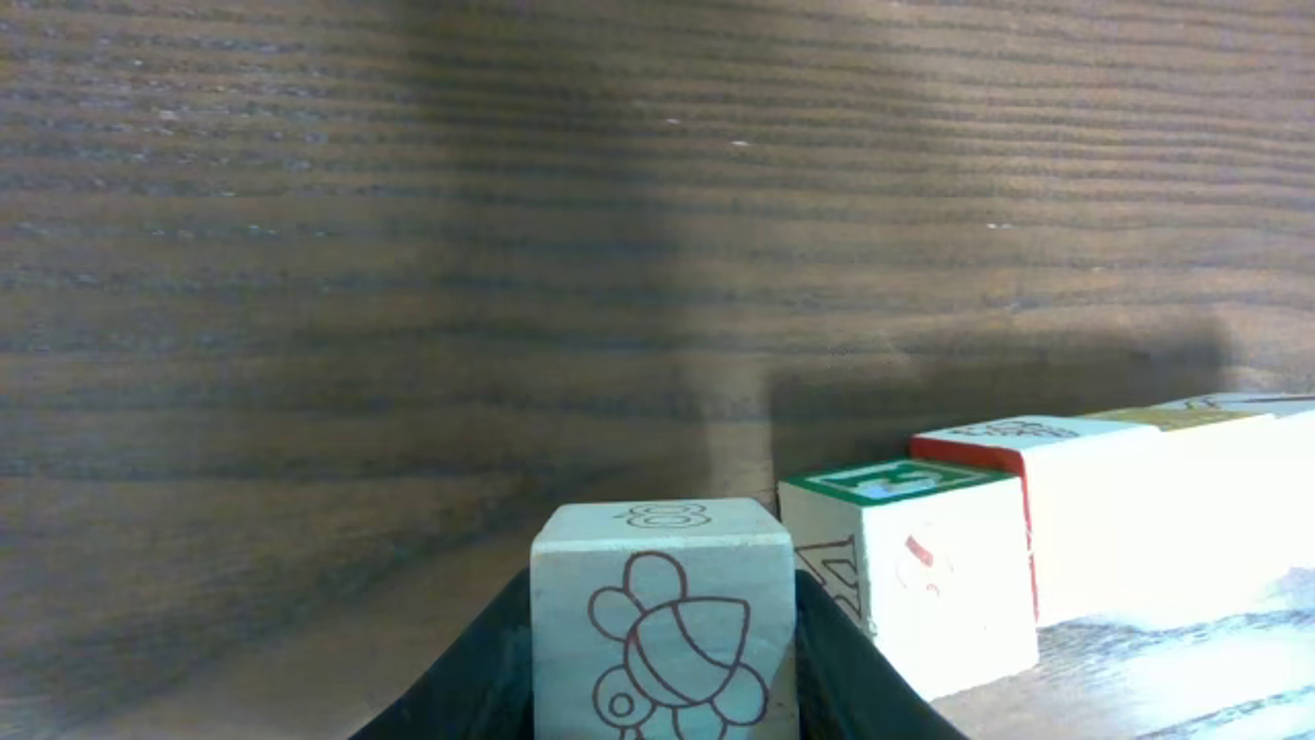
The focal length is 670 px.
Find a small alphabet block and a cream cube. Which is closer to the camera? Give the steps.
Small alphabet block: pixel (660, 574), depth ≈ 7.8 cm
Cream cube: pixel (1079, 459), depth ≈ 11.0 cm
Compare the depths: 7.8 < 11.0
Closer to the camera: small alphabet block
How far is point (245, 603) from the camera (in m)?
0.101
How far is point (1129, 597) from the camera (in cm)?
11.3
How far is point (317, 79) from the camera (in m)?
0.104
